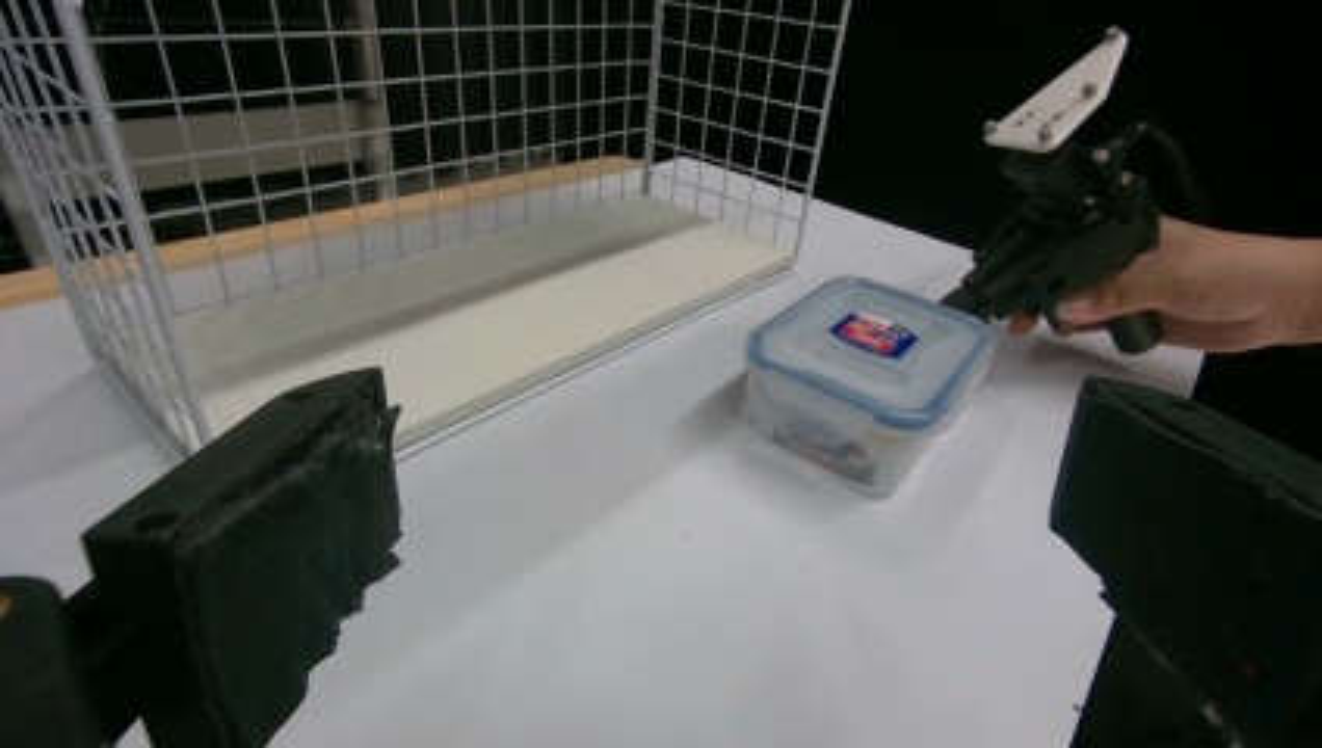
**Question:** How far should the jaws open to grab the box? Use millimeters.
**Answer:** Approx. 93 mm.

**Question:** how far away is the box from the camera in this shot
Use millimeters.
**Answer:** Approx. 305 mm.

